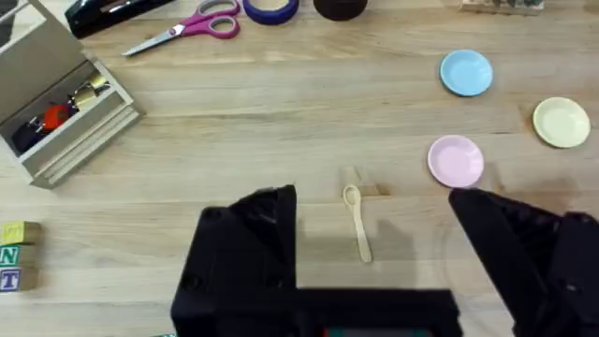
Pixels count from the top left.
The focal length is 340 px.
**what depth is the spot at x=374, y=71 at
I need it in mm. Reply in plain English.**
The spot at x=374, y=71 has a depth from the camera of 546 millimeters.

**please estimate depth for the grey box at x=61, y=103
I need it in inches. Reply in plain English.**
Along the camera's viewing axis, the grey box at x=61, y=103 is 21.1 inches out.

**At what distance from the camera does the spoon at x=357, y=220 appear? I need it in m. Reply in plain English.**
The estimated depth of the spoon at x=357, y=220 from the camera is 0.488 meters.

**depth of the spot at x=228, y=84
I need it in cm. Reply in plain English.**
From the lens, the spot at x=228, y=84 is about 55.0 centimeters away.

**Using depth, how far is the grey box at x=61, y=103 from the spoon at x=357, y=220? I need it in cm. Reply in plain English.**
The distance of the grey box at x=61, y=103 from the spoon at x=357, y=220 is about 49.1 centimeters.

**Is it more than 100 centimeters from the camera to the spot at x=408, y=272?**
no

